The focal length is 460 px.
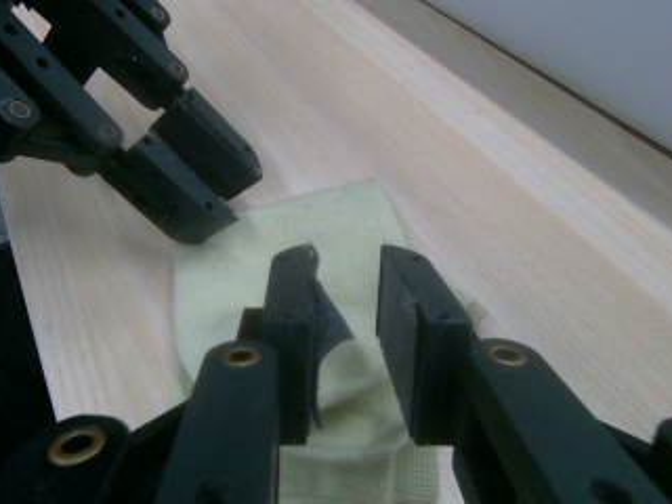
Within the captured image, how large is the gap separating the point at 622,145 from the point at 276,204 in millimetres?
151

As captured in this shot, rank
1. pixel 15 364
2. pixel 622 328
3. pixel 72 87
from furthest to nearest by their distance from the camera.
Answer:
pixel 15 364
pixel 622 328
pixel 72 87

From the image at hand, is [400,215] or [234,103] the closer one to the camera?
[400,215]

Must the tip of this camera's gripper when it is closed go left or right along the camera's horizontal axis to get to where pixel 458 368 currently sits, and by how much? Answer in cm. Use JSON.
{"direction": "right", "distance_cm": 1.8}

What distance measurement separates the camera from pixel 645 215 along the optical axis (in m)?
0.184

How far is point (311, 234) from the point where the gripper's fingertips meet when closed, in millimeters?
64

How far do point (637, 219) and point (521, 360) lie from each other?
0.481 feet

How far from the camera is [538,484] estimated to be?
0.160ft

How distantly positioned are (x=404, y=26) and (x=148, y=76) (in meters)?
0.159

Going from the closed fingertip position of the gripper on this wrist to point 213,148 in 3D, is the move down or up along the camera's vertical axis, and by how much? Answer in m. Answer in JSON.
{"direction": "up", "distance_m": 0.044}

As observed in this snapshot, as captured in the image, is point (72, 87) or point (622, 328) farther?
point (622, 328)

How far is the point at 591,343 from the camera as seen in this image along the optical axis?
0.155m

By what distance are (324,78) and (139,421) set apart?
178mm

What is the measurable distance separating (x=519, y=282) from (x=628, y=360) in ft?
0.131

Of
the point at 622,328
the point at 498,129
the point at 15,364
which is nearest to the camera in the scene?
the point at 622,328

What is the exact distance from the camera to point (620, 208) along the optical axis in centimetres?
18.6

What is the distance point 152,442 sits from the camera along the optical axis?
59 mm

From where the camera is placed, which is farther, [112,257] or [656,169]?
[656,169]

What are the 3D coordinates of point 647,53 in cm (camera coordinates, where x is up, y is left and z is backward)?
(7.4, -11.5, -17.7)

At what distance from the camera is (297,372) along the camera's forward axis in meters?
0.071

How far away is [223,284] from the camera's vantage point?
0.165 m

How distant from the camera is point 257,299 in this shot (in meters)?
0.161

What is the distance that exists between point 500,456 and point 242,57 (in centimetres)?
23.7

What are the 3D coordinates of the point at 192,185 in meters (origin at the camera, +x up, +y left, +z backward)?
(0.022, 0.048, -0.148)

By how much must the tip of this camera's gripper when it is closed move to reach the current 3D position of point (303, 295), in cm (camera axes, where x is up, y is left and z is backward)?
(-0.1, 0.6, 3.3)

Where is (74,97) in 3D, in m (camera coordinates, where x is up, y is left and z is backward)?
(0.044, 0.074, -0.124)

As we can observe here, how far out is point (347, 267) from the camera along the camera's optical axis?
0.530 feet
